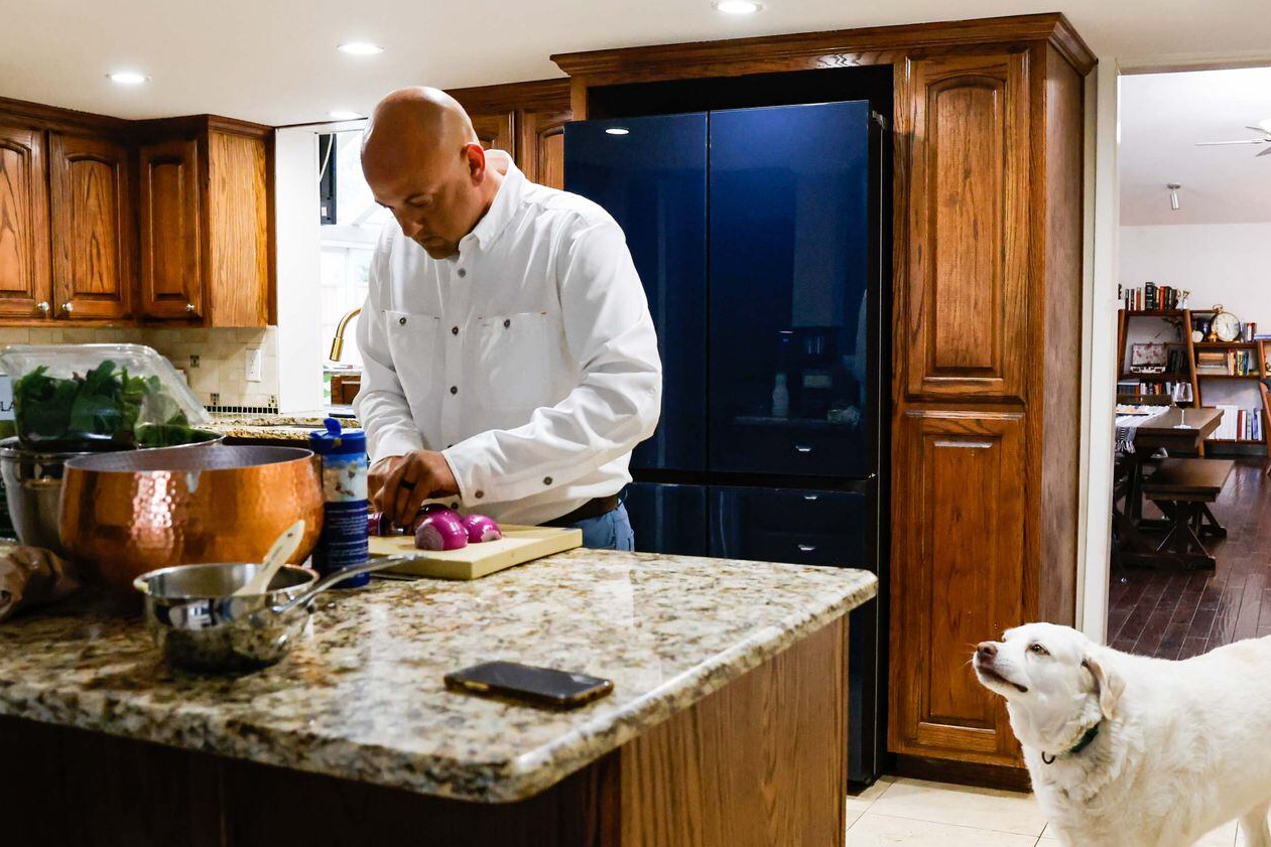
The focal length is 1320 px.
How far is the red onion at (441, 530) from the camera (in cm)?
166.9
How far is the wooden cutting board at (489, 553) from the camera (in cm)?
168.2
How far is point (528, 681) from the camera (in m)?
1.040
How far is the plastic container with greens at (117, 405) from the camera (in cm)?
146.7
